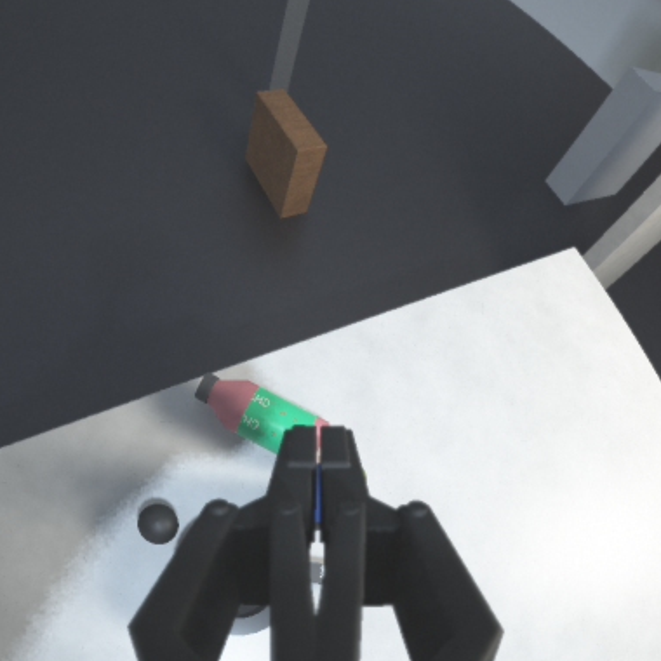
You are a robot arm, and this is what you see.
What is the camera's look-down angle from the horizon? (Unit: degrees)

~57 degrees

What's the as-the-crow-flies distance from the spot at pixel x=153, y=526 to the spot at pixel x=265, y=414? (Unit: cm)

~15.0 centimeters

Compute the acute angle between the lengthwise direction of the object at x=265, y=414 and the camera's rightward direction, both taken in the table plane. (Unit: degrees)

~24 degrees

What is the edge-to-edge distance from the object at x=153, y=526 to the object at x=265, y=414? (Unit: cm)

~9.8 centimeters

